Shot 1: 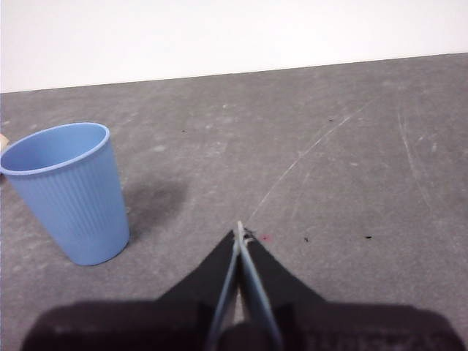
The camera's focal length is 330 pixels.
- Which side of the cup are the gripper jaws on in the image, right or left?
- Right
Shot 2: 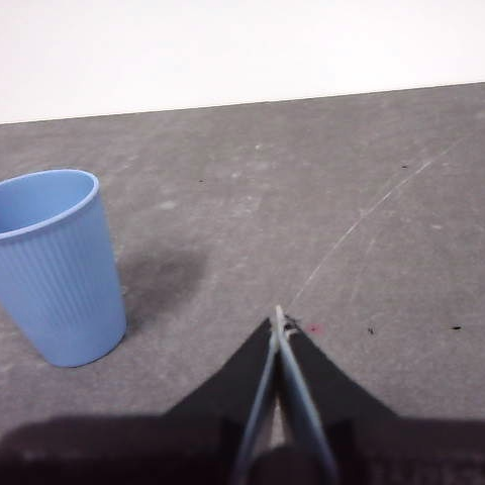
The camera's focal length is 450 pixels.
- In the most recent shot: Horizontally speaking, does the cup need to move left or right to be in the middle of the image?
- Right
